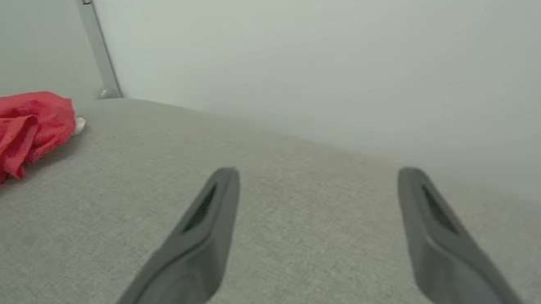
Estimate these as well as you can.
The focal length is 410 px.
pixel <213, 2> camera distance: 68 centimetres.
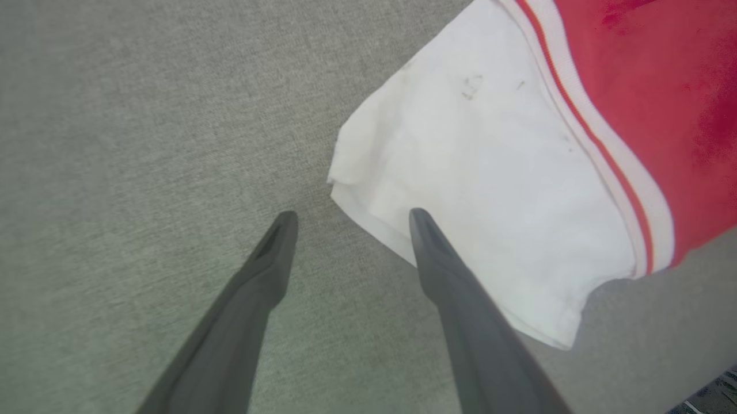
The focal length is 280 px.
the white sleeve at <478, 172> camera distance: 12 centimetres.
